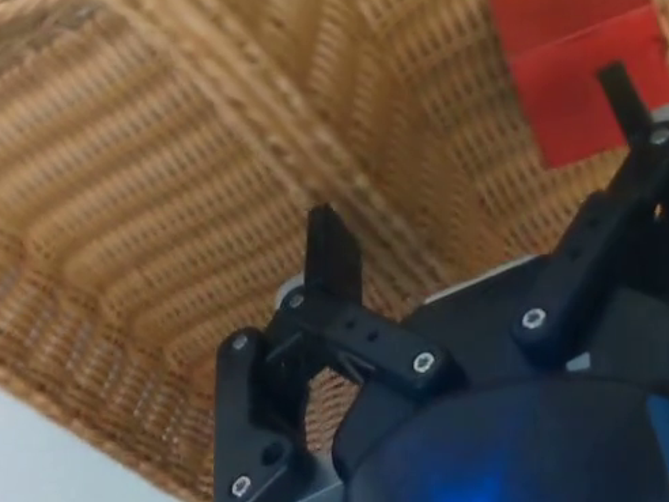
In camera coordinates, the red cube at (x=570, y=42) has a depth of 10.4 in.
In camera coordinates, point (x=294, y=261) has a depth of 16.2 in.
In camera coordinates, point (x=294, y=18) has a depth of 11.4 in.
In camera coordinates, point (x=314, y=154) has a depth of 11.8 in.
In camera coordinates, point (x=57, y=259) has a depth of 16.2 in.
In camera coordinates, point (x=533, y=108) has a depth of 11.1 in.
